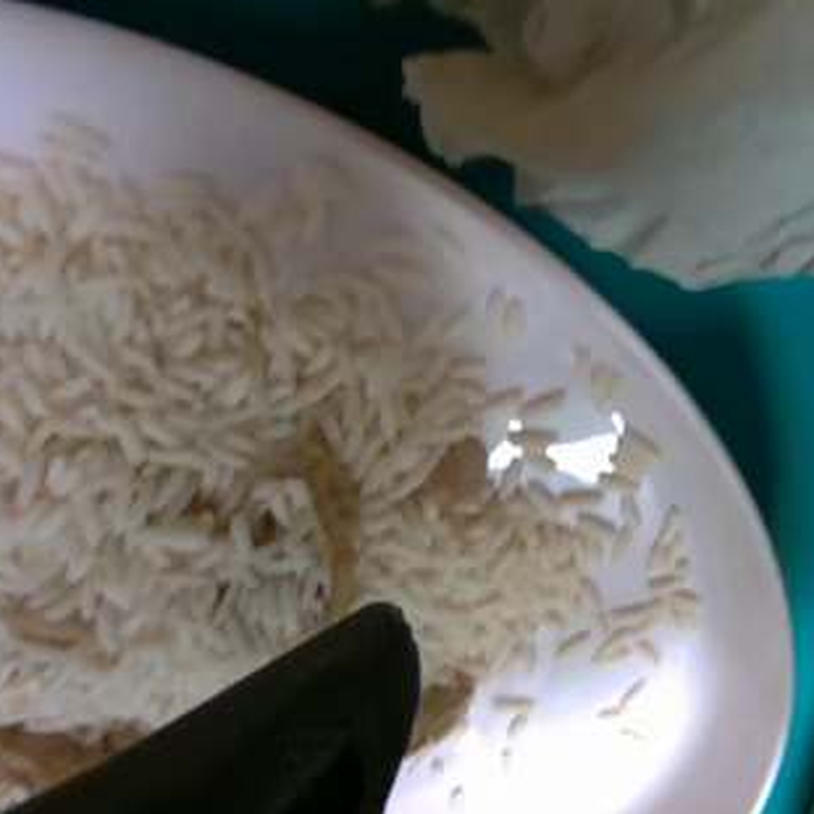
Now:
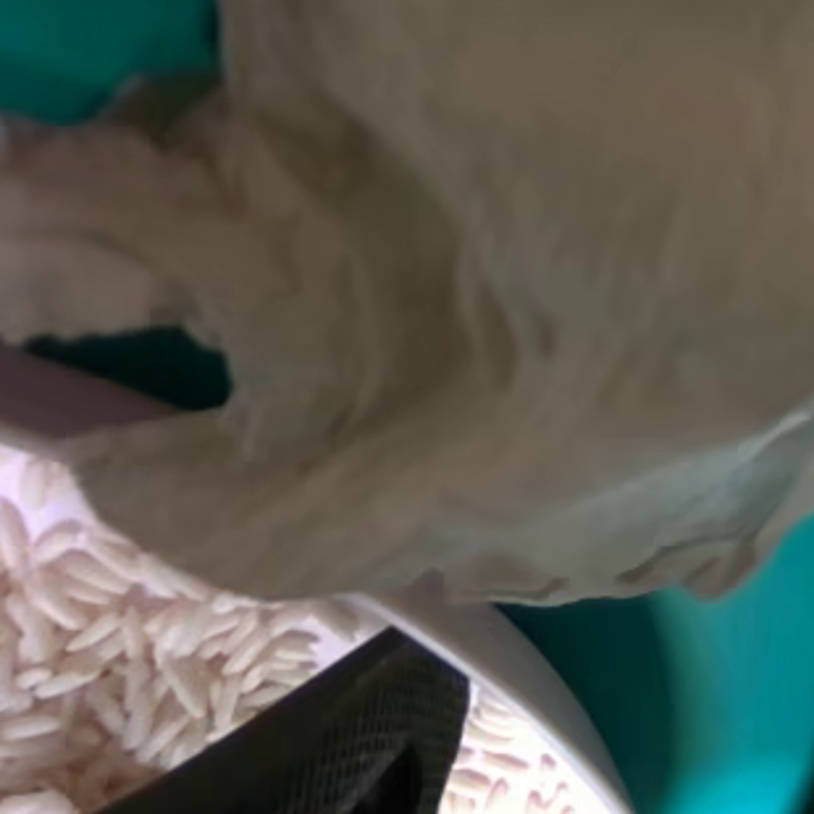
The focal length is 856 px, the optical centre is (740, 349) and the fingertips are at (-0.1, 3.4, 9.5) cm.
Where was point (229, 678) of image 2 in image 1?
[424, 411]
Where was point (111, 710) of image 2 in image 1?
[334, 427]
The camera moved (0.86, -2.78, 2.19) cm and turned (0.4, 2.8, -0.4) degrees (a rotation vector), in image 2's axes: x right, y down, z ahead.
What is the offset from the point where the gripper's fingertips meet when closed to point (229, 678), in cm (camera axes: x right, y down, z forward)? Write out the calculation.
In image 1: (424, 411)
Lens distortion: small
Without the rotation = (424, 411) rotated by (-0.4, -2.8, 0.4) degrees = (375, 416)
Parallax in y = 416 - 678 = -262 px
Pixels from centre = 416 - 349 = 67 px
Depth = (focal length × move down - pixels from centre × move ahead) / parallax = (856 × (-2.78) - 67 × 2.19) / (-262) = (-2379.68 - 146.73) / (-262) = -2526.41 / (-262) = 9.6 cm
Right of the camera = (x - centre x) × depth / focal length = (229 - 740) × 9.6 / 856 = -5.7 cm
Down from the camera = (y - centre y) × depth / focal length = (678 - 349) × 9.6 / 856 = 3.7 cm
Offset = (right, down, depth) - fingertips = (-5.7, 3.7, 9.6) - (-0.1, 3.4, 9.5) = (-5.6, 0.3, 0.1) cm
Between the fingers? no
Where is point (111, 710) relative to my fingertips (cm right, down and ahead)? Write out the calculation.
In image 1: (334, 427)
Lens distortion: small
Without the rotation = (334, 427) rotated by (-0.4, -2.8, 0.4) degrees = (281, 432)
Parallax in y = 432 - 710 = -278 px
Pixels from centre = 432 - 349 = 83 px
Depth = (focal length × move down - pixels from centre × move ahead) / parallax = (856 × (-2.78) - 83 × 2.19) / (-278) = (-2379.68 - 181.77) / (-278) = -2561.45 / (-278) = 9.2 cm
Right of the camera = (x - centre x) × depth / focal length = (111 - 740) × 9.2 / 856 = -6.8 cm
Down from the camera = (y - centre y) × depth / focal length = (710 - 349) × 9.2 / 856 = 3.9 cm
Offset = (right, down, depth) - fingertips = (-6.8, 3.9, 9.2) - (-0.1, 3.4, 9.5) = (-6.7, 0.5, -0.3) cm
Between the fingers? no
